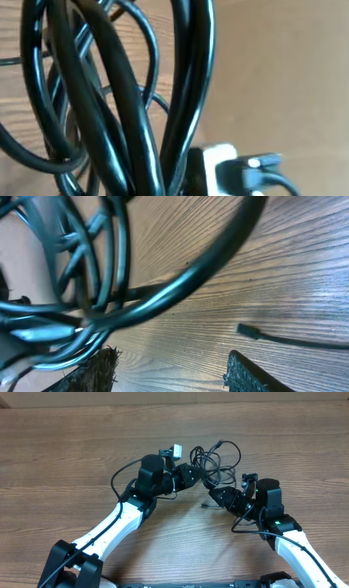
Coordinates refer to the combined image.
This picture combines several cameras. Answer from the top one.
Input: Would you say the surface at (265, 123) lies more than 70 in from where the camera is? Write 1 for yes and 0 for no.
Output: 0
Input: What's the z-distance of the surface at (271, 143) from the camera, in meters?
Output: 0.809
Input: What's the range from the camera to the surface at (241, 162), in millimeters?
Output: 210
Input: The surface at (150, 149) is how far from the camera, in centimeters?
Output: 8.0
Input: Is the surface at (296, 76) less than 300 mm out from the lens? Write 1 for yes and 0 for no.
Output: 0
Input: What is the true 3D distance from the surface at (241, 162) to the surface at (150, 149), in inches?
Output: 5.5
